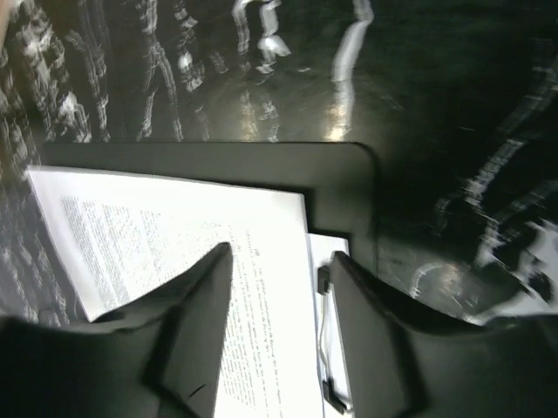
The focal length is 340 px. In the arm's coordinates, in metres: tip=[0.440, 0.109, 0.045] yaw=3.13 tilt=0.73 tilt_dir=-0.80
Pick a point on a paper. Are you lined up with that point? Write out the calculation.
Paper: at (126, 231)
Spot straight below the gripper: (313, 230)
Offset right in the image ≈ -0.169 m
Offset up in the image ≈ -0.040 m
Image right, in the arm's axes = (cos(yaw), sin(yaw)) = (cos(3.13), sin(3.13)) = (-1.000, 0.012)
Image up, in the arm's axes = (-sin(yaw), cos(yaw)) = (-0.012, -1.000)
Move = offset right · image right + offset up · image up = -0.169 · (-1.000, 0.012) + (-0.040) · (-0.012, -1.000) = (0.169, 0.038) m
Target = tip + move = (0.440, 0.109) + (0.169, 0.038) = (0.609, 0.147) m
Length of the move = √(0.169² + 0.038²) = 0.173 m
Lined up (within 0.02 m)? 0.173 ≥ 0.02, so no
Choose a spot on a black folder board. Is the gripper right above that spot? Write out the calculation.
Black folder board: at (334, 174)
Spot straight below the gripper: (313, 230)
Offset right in the image ≈ 0.010 m
Offset up in the image ≈ 0.031 m
Image right, in the arm's axes = (cos(yaw), sin(yaw)) = (cos(3.13), sin(3.13)) = (-1.000, 0.012)
Image up, in the arm's axes = (-sin(yaw), cos(yaw)) = (-0.012, -1.000)
Move = offset right · image right + offset up · image up = 0.010 · (-1.000, 0.012) + 0.031 · (-0.012, -1.000) = (-0.010, -0.031) m
Target = tip + move = (0.440, 0.109) + (-0.010, -0.031) = (0.430, 0.078) m
Length of the move = √((-0.010)² + (-0.031)²) = 0.033 m
Lined up (within 0.02 m)? 0.033 ≥ 0.02, so no
